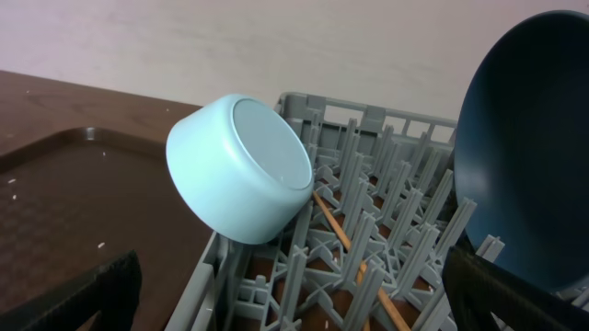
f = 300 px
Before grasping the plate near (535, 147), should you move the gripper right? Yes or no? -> Yes
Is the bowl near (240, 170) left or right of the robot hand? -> left
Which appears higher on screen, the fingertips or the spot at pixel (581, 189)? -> The spot at pixel (581, 189)
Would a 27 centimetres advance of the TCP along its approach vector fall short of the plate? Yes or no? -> No
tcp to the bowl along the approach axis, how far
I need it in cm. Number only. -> 9.1
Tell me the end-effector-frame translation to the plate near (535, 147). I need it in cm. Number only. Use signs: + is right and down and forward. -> 21.0, 2.2, 16.9
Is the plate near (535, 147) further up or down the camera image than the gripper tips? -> Up
